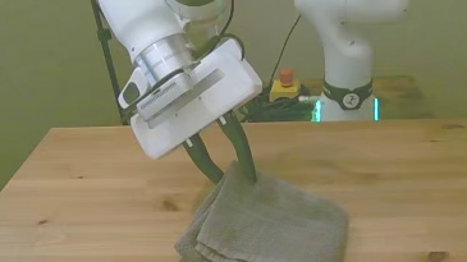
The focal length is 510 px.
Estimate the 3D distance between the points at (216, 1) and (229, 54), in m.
0.071
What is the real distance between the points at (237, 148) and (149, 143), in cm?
13.4
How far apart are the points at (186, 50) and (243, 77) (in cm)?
9.0
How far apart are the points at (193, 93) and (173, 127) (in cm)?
5.7
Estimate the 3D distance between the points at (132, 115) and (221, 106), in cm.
13.6
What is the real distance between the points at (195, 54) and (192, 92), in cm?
5.2
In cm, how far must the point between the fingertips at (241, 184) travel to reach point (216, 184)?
3.4
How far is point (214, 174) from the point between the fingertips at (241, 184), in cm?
4.0
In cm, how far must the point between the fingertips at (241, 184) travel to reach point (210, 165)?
5.1
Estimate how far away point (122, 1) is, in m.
0.663
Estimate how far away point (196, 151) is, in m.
0.709
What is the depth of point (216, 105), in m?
0.676
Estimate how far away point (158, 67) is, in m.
0.664
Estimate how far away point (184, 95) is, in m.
0.692
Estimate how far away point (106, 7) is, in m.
0.673
